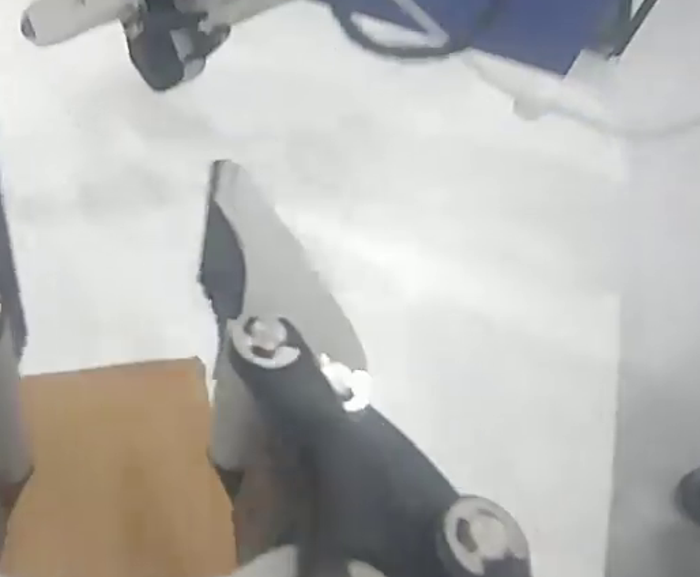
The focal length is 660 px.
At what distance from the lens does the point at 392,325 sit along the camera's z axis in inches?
14.68

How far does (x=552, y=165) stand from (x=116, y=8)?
322 mm

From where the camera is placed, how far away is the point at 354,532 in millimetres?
75

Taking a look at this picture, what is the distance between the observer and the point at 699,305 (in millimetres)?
1430

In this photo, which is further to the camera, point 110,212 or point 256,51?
point 256,51

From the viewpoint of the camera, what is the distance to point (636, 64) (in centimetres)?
189.7

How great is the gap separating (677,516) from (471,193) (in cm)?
90.2

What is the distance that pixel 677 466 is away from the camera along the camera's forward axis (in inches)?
47.91

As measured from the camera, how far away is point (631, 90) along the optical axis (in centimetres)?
182.2

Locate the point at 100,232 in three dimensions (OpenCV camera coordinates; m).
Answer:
(-0.137, -0.029, 0.355)

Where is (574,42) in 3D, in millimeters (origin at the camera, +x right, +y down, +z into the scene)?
(202, -225, 658)

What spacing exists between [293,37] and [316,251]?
213 millimetres

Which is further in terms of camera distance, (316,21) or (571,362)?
(316,21)

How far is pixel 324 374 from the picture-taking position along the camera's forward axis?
95 mm

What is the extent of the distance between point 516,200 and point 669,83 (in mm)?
1635

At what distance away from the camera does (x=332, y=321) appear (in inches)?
4.08

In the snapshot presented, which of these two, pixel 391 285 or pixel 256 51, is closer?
pixel 391 285

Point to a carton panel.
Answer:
[117, 487]
